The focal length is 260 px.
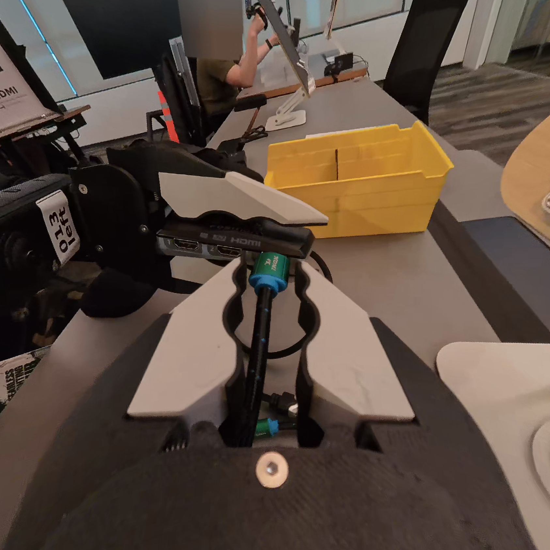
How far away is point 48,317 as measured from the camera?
0.42 m

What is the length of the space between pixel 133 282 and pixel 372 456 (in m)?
0.46

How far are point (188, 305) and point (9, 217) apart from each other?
94 millimetres

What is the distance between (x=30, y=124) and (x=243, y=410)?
2.603ft

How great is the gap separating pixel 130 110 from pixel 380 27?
3951 mm

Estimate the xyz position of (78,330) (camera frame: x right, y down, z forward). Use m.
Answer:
(-0.303, 0.086, 0.396)

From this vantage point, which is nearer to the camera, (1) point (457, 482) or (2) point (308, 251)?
(1) point (457, 482)

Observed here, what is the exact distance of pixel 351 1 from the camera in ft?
12.65

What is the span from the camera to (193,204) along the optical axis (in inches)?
6.28

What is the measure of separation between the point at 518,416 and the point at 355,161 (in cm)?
47.6

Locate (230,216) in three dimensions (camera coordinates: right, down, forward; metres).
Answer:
(-0.029, -0.037, 0.172)

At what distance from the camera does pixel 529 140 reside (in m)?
0.18

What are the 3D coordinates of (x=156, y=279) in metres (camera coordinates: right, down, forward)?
(-0.087, 0.004, 0.191)

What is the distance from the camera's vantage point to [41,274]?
0.13 meters

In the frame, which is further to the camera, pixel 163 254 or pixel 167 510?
pixel 163 254

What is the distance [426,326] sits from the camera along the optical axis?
0.967 ft

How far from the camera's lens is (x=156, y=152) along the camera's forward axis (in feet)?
0.49

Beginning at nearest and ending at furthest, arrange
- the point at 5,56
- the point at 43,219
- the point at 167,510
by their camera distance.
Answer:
the point at 167,510, the point at 43,219, the point at 5,56

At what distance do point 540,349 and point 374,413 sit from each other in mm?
297

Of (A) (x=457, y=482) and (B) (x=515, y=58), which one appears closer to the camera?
(A) (x=457, y=482)

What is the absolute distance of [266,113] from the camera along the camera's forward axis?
4.383 ft

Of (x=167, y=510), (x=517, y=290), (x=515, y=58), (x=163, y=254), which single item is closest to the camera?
(x=167, y=510)

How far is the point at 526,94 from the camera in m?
2.76
